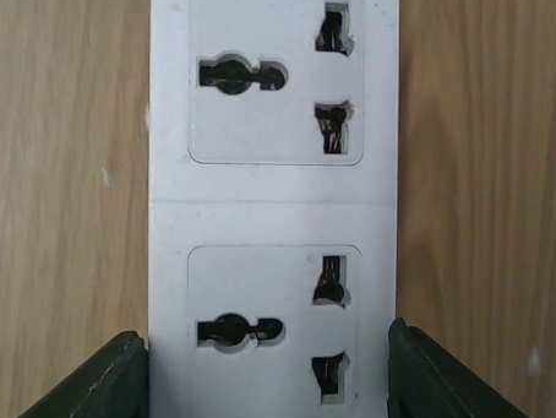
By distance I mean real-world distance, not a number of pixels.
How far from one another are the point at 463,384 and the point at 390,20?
68mm

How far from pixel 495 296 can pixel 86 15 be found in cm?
12.9

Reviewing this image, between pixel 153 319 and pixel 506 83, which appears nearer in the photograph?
pixel 153 319

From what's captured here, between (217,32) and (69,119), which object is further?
(69,119)

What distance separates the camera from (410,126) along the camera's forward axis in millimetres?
127

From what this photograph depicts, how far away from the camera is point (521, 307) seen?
135mm

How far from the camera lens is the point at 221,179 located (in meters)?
0.091

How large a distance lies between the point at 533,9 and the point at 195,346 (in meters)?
0.125

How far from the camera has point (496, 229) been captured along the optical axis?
0.132m

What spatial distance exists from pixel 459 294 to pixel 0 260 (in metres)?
0.118

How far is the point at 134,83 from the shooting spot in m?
0.116

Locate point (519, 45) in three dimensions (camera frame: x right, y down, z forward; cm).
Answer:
(6.6, -4.5, 13.1)

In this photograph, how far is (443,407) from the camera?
2.91 inches

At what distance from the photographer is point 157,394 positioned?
0.091m

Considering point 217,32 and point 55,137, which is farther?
point 55,137

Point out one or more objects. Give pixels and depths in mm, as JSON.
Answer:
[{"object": "white power strip", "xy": [273, 204], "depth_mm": 93}]

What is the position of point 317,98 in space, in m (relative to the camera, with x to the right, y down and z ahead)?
(0.008, -0.021, 0.093)

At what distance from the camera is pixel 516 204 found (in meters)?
0.133
